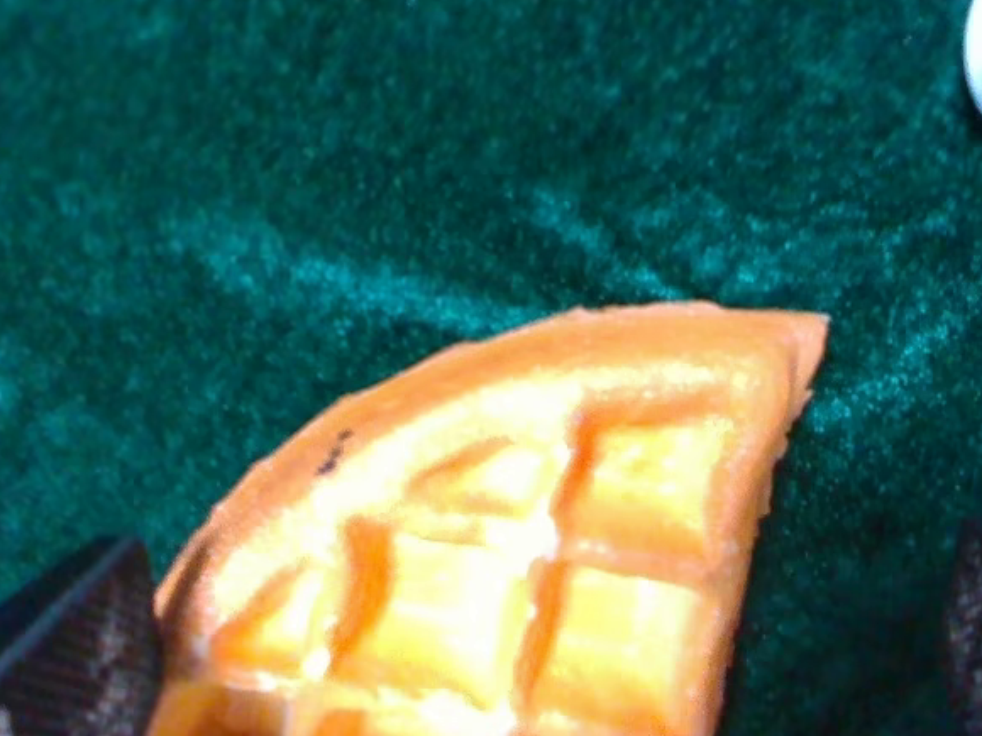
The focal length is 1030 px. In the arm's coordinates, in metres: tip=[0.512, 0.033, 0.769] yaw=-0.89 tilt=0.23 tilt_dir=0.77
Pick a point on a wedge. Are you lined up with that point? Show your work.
Wedge: at (530, 523)
Where the gripper would land: (537, 594)
Offset right in the picture ~ -0.001 m
Offset up in the picture ~ 0.008 m
Picture right, in the arm's axes = (cos(yaw), sin(yaw)) = (cos(-0.89), sin(-0.89)) = (0.629, -0.777)
Picture up, in the arm's axes = (-sin(yaw), cos(yaw)) = (0.777, 0.629)
Move = offset right * picture right + offset up * picture up = -0.001 * (0.629, -0.777) + 0.008 * (0.777, 0.629) = (0.006, 0.006) m
Goal = tip + move = (0.512, 0.033) + (0.006, 0.006) = (0.518, 0.039) m
Length of the move = sqrt(0.006**2 + 0.006**2) = 0.008 m
Lined up (within 0.02 m)? 0.008 < 0.02, so yes
